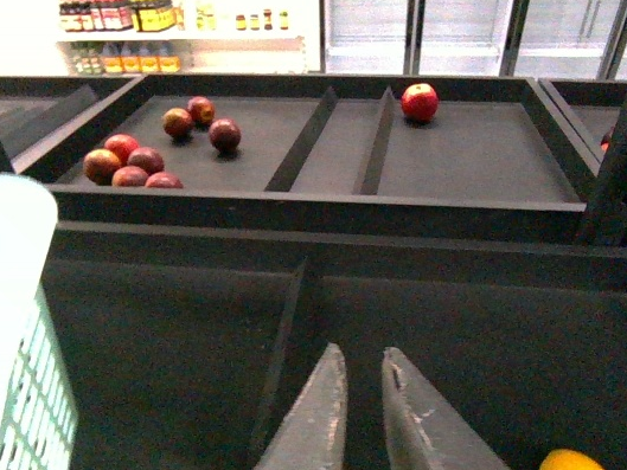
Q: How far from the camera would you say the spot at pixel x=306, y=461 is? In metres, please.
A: 0.064 metres.
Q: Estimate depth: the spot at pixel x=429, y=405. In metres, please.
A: 0.077 metres.
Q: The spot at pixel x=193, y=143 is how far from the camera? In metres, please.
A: 1.263 metres.
